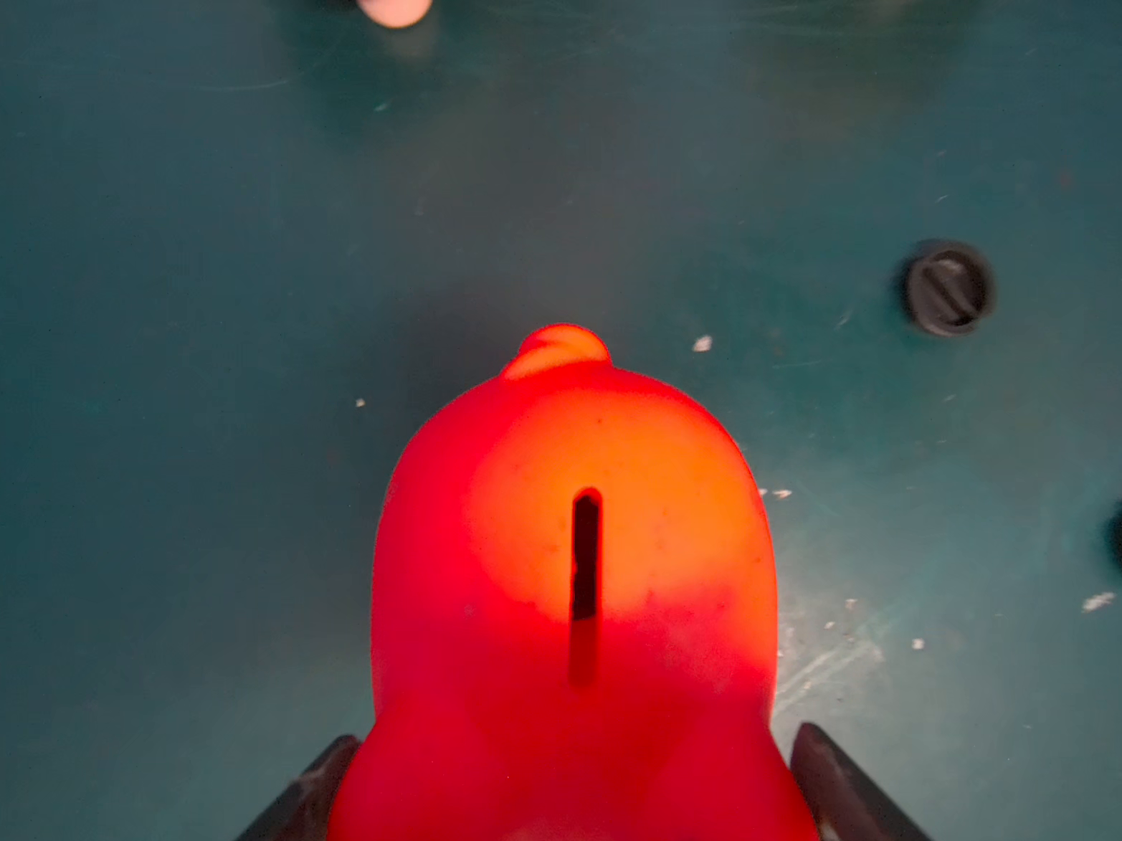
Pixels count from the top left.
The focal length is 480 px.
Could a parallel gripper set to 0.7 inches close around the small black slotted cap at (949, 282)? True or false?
false
